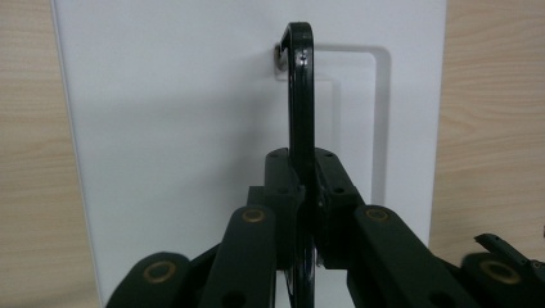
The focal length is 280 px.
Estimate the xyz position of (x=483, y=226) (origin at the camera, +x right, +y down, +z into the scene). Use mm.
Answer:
(290, 99, 379)

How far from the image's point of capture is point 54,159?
239 millimetres

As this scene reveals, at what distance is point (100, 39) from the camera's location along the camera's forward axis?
0.200 m

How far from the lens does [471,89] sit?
327mm

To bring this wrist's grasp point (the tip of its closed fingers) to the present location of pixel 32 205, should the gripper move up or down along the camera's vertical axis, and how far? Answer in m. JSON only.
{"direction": "down", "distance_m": 0.038}

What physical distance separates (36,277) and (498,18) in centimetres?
54.9

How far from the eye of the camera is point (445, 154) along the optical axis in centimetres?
33.7

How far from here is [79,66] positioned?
0.661 feet

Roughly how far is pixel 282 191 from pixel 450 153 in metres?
0.336

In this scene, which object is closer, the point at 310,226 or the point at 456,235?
the point at 310,226

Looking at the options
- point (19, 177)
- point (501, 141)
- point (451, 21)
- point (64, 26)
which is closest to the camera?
point (64, 26)

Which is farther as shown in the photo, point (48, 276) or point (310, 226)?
point (48, 276)

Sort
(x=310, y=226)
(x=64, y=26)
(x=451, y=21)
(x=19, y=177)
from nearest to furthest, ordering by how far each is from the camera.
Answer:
1. (x=310, y=226)
2. (x=64, y=26)
3. (x=19, y=177)
4. (x=451, y=21)

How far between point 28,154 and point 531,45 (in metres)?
0.546

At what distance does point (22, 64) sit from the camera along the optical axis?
8.68 inches

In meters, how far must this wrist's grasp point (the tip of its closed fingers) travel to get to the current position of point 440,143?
0.291

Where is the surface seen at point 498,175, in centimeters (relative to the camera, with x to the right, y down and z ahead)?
(29.9, 2.8, 36.8)

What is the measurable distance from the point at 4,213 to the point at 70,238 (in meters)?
0.054

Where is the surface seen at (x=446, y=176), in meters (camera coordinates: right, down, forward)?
(0.216, 0.028, 0.345)

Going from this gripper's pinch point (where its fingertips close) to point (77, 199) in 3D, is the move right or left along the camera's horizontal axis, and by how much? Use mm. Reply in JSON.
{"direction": "left", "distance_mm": 185}

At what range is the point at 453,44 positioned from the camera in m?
0.309

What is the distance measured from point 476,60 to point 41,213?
0.475 m

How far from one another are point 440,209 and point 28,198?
1.447ft

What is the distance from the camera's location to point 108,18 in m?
0.198

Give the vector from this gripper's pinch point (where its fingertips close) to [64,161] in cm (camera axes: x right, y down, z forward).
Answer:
(-19.1, -0.2, 12.8)

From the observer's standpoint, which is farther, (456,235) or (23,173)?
(456,235)

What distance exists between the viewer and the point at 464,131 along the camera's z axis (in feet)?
1.109
